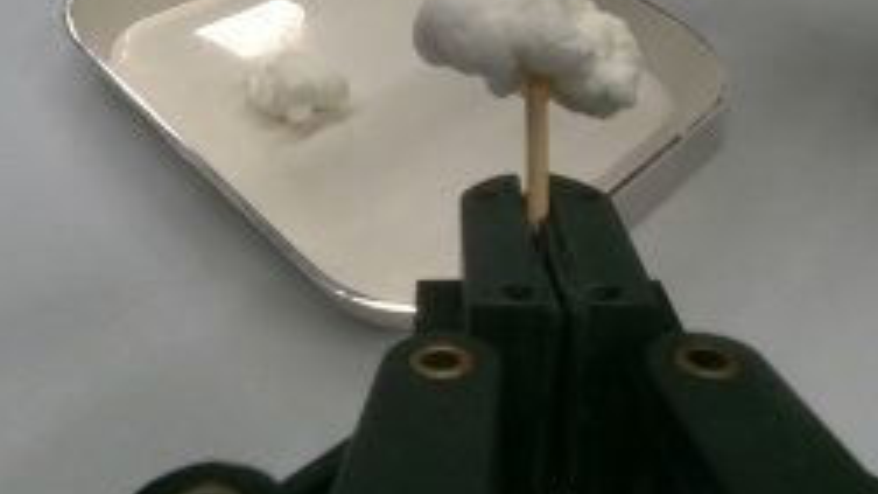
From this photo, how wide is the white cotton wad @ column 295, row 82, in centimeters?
2.7 cm.
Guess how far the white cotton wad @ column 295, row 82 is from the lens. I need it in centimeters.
19.9 cm.
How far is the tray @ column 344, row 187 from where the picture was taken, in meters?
0.197 m.
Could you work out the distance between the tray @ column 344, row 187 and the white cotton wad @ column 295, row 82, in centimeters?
3.1 cm.
